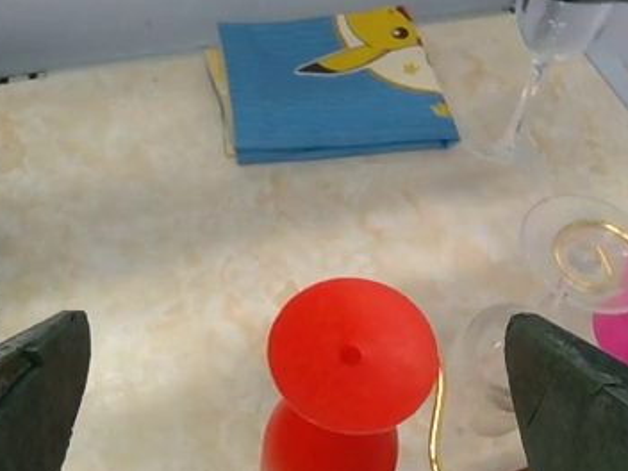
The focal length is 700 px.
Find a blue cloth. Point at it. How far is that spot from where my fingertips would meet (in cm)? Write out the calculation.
Where the fingertips would meet: at (298, 325), depth ≈ 14.9 cm
Blue cloth: at (298, 109), depth ≈ 71.8 cm
Ahead = object depth - fingertip depth = 71.8 - 14.9 = 56.9 cm
Right of the fingertips ≈ -1.3 cm
Down from the fingertips ≈ -14.4 cm
Straight-line distance = √(ahead² + right² + down²) = √(56.9² + (-1.3)² + (-14.4)²) = 58.7 cm
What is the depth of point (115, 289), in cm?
59.6
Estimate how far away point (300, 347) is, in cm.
30.5
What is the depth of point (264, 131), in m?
0.686
